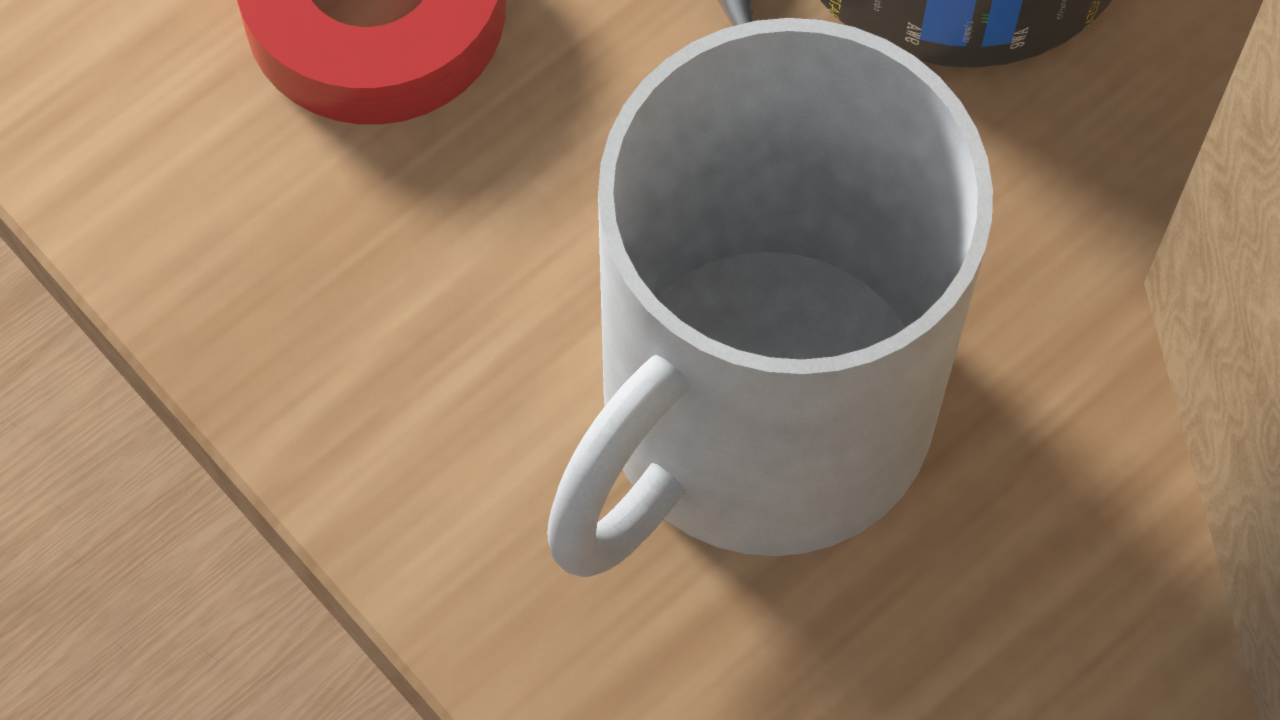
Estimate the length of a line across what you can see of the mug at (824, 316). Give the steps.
Real span ≈ 7.3 cm
Edges: (601, 283), (960, 336)
Apparent span = √((960 − 601)² + (336 − 283)²) = 363 px
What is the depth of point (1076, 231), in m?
0.659
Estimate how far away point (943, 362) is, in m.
0.564
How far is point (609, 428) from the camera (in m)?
0.537
